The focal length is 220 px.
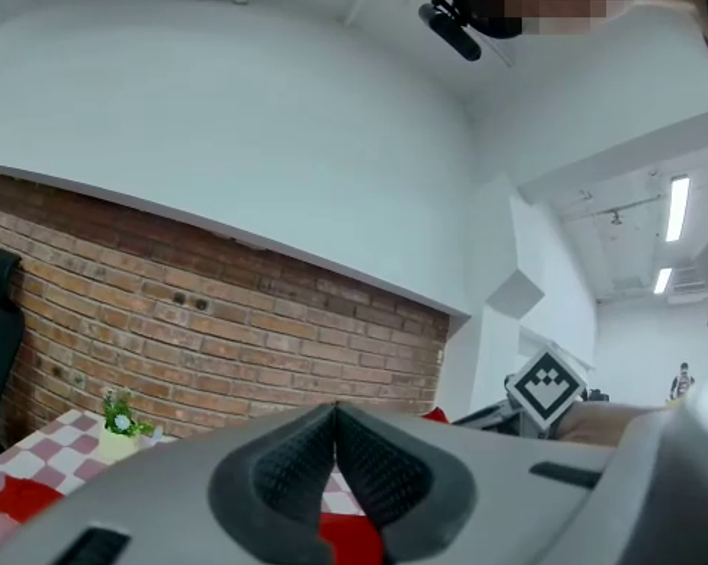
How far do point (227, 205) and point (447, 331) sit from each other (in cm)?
108.1

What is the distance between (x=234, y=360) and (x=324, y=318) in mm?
337

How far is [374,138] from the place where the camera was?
845mm

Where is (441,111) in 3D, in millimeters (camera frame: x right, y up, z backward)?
(577, 1102, -1198)

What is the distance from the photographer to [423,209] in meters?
0.91

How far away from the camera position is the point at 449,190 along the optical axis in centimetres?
104.2

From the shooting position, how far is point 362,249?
72.5 centimetres

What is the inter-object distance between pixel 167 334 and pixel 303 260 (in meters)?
0.48

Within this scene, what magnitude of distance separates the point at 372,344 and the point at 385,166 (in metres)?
0.72

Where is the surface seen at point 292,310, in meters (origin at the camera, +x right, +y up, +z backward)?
(-0.206, -0.093, -0.721)

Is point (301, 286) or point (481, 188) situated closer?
point (301, 286)

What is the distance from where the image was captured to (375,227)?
30.17 inches

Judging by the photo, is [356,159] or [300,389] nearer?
[300,389]

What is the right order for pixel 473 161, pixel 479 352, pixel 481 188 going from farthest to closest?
pixel 473 161
pixel 481 188
pixel 479 352

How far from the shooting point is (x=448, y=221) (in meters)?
0.99

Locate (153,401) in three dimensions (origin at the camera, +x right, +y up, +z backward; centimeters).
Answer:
(-60.2, -35.8, -45.4)

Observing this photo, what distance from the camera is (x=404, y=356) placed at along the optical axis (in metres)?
0.92

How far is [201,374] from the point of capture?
1.790 ft

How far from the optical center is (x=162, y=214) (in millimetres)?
496

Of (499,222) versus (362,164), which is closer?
(362,164)

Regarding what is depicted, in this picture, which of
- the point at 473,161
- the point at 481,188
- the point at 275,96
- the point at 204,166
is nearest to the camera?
the point at 204,166

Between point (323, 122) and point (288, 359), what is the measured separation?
87.5 cm

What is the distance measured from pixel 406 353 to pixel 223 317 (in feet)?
2.43
